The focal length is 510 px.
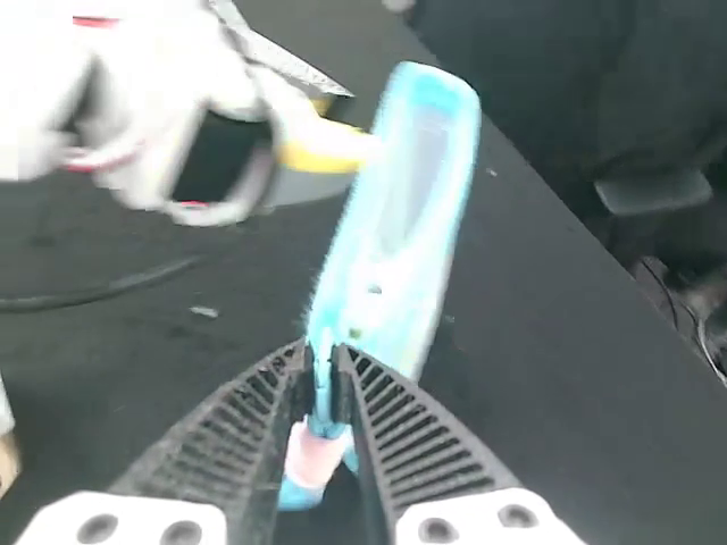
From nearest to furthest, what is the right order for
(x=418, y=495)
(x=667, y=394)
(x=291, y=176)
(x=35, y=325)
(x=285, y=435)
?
(x=418, y=495), (x=285, y=435), (x=291, y=176), (x=35, y=325), (x=667, y=394)

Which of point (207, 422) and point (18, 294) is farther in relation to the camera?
point (18, 294)

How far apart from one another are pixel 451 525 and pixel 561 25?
64.2 cm

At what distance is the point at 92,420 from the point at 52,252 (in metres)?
0.115

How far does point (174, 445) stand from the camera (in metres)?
0.090

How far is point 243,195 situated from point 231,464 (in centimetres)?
9.4

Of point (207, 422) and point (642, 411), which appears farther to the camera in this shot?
point (642, 411)

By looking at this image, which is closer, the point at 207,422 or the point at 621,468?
the point at 207,422

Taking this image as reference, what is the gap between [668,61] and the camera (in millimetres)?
597

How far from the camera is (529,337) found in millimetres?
400

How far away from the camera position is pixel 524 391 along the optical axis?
0.375 meters

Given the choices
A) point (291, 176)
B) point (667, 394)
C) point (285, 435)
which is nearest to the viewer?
point (285, 435)

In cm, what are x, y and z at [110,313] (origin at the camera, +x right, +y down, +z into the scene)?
(-15.3, 3.0, 32.1)

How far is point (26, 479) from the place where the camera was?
0.264 m

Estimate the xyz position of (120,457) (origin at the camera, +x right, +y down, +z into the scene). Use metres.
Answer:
(-0.129, 0.105, 0.283)

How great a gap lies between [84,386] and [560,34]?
597 millimetres

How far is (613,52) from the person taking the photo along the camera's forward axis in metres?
0.585

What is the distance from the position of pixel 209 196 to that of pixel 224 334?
19.0cm

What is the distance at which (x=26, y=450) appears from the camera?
10.67 inches

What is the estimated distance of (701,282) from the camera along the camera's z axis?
1344 millimetres

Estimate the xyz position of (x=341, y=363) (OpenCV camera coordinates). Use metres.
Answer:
(-0.004, 0.024, 0.124)

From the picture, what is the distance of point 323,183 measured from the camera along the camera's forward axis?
0.565 feet

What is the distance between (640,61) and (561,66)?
0.085 meters
